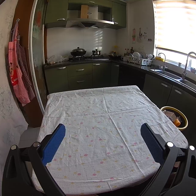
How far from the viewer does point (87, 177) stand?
0.576 feet

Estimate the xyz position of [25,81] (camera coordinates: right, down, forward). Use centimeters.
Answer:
(-82.9, -18.6, 80.3)

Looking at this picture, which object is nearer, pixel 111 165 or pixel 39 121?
pixel 111 165

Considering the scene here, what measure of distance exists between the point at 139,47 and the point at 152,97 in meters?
1.17

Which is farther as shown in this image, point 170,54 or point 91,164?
point 170,54

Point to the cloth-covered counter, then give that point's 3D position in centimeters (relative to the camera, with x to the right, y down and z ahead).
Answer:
[102, 114], at (2.2, 7.5, 41.0)

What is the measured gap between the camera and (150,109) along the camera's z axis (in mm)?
436

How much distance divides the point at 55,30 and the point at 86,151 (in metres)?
2.16

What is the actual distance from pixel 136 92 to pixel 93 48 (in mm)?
1772

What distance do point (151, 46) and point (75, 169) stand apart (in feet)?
6.20

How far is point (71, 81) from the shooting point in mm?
1594

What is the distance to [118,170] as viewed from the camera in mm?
193

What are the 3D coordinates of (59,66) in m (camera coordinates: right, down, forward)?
(-0.654, -0.524, 1.403)

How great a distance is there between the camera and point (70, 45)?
171.3cm

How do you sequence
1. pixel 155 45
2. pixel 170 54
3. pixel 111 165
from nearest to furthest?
1. pixel 111 165
2. pixel 170 54
3. pixel 155 45

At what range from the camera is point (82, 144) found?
27.5 cm

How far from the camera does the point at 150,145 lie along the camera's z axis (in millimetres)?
76

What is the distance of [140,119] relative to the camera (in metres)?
0.38
